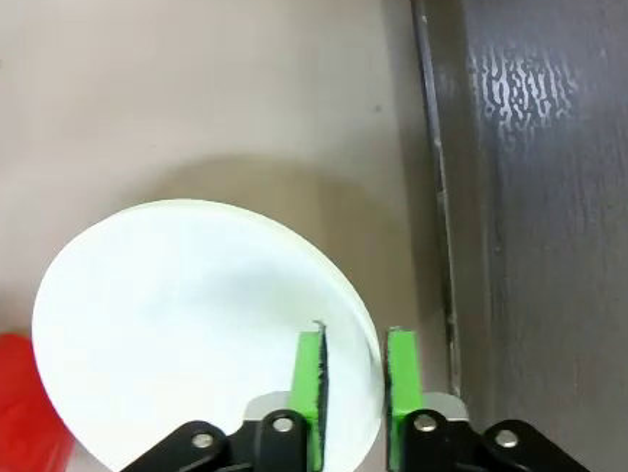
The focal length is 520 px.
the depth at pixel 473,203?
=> Approximately 17.0 cm
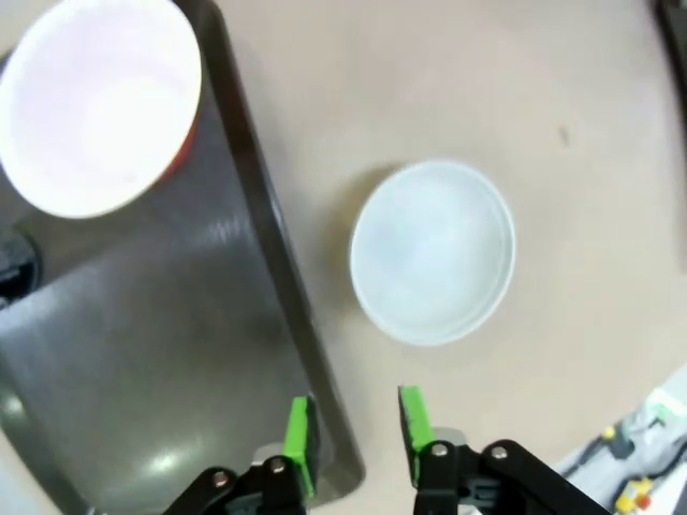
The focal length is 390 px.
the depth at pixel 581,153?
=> Approximately 29.8 cm
